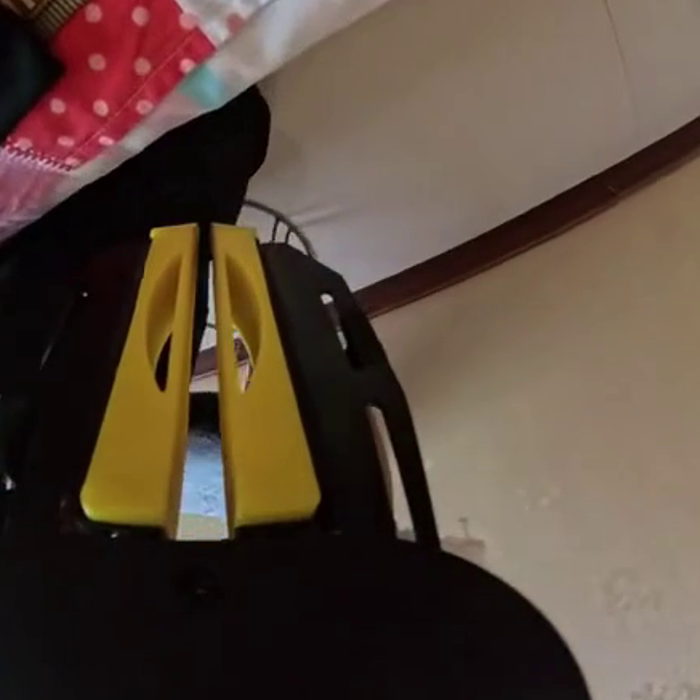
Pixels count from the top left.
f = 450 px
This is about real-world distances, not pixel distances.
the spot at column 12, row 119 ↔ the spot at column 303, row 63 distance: 69 centimetres
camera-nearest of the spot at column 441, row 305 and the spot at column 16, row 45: the spot at column 16, row 45
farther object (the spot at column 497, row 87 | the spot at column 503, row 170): the spot at column 503, row 170
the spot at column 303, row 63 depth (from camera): 72 centimetres
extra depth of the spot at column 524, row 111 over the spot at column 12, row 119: 66 centimetres
